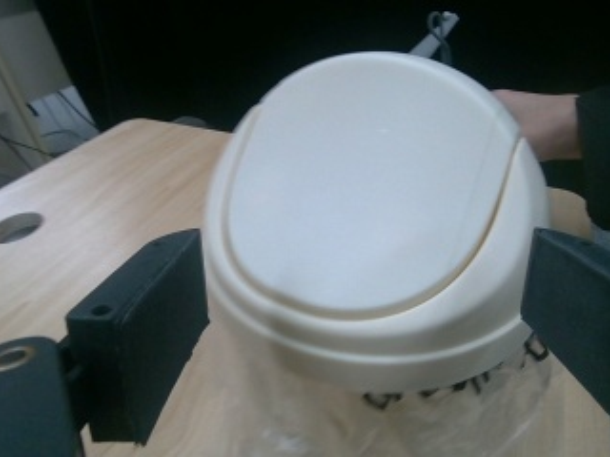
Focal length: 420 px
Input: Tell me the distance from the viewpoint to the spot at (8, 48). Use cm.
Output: ~133.7 centimeters.
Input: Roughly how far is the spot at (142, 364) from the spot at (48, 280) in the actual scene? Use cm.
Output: ~34.2 centimeters.
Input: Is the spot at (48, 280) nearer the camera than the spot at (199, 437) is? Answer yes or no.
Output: No.
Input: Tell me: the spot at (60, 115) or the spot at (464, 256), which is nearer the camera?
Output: The spot at (464, 256).
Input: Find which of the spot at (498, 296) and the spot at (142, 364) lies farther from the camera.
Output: The spot at (498, 296).
